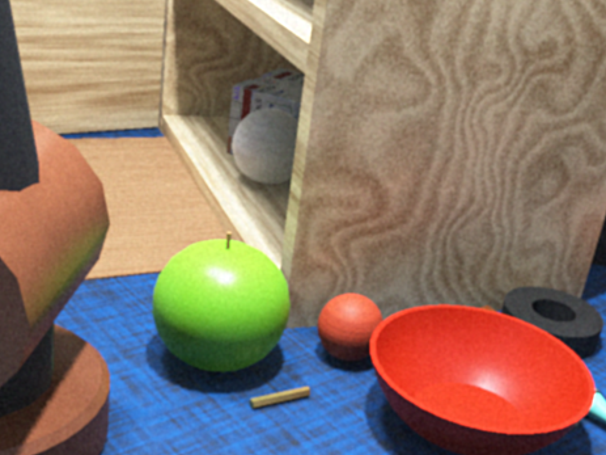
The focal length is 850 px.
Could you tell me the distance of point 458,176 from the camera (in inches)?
21.60

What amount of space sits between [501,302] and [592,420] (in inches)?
5.21

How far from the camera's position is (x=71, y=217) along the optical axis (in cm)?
38.4

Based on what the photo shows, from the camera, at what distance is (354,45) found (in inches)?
19.09

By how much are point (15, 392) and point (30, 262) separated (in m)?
0.08

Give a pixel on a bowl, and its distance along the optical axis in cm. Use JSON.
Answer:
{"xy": [479, 379], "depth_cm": 51.1}

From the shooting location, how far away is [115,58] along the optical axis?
2.706 ft

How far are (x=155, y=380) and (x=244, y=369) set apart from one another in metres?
0.05

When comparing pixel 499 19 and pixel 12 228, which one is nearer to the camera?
pixel 12 228

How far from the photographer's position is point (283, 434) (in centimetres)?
45.3

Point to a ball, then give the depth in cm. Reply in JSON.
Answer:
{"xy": [348, 327], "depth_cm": 50.4}

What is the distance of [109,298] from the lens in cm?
56.3

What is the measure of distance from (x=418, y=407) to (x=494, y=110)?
21.2 cm

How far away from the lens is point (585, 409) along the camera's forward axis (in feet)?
1.42

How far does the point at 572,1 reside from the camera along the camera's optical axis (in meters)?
0.52

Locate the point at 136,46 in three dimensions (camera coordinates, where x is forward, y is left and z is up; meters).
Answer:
(0.832, 0.157, 0.171)

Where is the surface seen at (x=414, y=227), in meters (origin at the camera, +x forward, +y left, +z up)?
(0.554, -0.073, 0.000)
